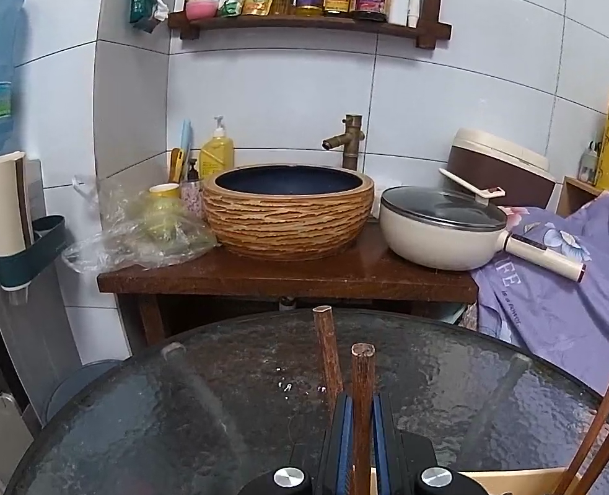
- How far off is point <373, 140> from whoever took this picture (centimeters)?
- about 107.7 centimeters
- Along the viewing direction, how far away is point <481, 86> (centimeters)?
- about 99.4 centimeters
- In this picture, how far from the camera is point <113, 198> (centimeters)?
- about 74.8 centimeters
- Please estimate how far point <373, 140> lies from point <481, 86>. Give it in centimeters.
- about 37.8 centimeters
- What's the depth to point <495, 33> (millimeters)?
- about 926 millimeters
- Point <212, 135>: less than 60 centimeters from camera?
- no
